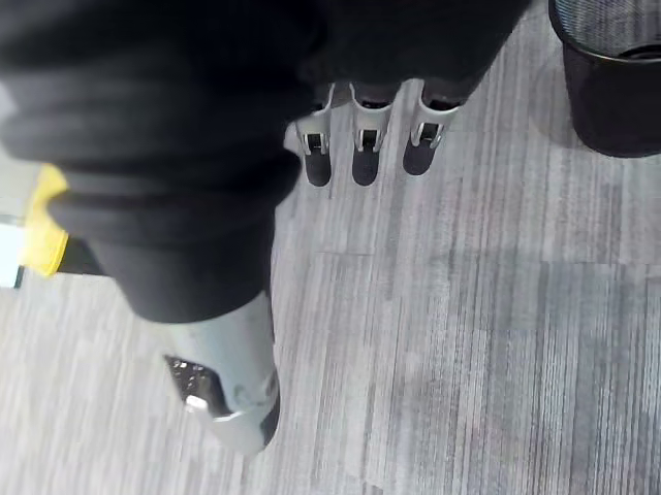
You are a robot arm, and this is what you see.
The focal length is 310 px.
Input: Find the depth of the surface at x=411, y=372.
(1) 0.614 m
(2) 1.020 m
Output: 1
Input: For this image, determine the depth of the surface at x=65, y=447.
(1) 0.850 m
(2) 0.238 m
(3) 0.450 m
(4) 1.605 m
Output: 4
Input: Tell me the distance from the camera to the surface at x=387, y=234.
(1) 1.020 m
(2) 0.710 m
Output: 2
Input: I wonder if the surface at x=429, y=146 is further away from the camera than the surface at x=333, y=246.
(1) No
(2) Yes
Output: 1
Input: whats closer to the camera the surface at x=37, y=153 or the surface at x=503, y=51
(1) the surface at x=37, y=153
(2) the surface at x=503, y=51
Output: 1
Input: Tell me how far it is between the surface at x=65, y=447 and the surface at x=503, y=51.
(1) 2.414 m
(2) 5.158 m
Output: 1
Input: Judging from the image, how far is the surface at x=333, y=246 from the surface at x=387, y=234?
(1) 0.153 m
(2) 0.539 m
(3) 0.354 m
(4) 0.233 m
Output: 1
